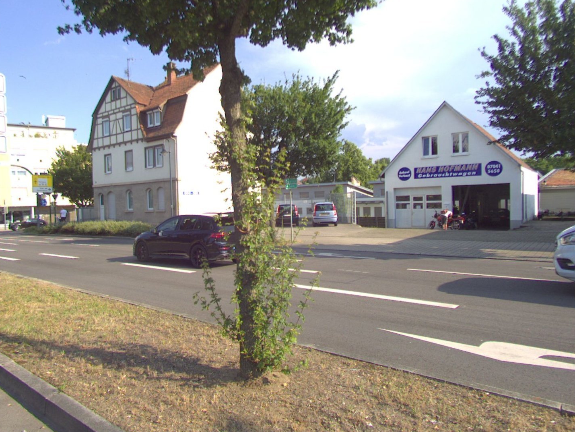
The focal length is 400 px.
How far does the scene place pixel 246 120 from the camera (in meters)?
2.88

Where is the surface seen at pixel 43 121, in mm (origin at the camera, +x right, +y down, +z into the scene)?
(-43035, -16135, 66519)

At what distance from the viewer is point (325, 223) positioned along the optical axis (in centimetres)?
2644

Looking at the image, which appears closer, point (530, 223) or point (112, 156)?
point (530, 223)

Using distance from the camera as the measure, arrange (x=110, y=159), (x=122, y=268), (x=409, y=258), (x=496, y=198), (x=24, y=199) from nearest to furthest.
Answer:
(x=122, y=268) < (x=409, y=258) < (x=110, y=159) < (x=496, y=198) < (x=24, y=199)

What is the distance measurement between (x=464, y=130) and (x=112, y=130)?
25.4 metres

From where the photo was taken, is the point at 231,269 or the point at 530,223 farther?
the point at 530,223

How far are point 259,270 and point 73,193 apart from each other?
34.7 m

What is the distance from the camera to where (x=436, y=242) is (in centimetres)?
1661

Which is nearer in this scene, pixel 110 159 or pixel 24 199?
pixel 110 159

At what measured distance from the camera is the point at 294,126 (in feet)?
63.9

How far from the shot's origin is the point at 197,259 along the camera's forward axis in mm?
10529

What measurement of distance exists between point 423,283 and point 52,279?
8081 mm

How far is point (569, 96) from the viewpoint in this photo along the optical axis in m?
12.2

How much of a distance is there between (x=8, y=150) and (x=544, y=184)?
39.6m

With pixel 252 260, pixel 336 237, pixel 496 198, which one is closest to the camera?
pixel 252 260

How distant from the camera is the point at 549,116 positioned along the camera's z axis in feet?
40.1

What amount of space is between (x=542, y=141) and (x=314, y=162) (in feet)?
25.6

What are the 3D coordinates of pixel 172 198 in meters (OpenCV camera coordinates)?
(-7.92, -1.13, 26.78)

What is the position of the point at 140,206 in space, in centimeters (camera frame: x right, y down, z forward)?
(-1099, -65, 2906)

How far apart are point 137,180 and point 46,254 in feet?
47.2

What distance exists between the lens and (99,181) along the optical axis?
32.1 m

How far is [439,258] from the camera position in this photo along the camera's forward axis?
12365 mm
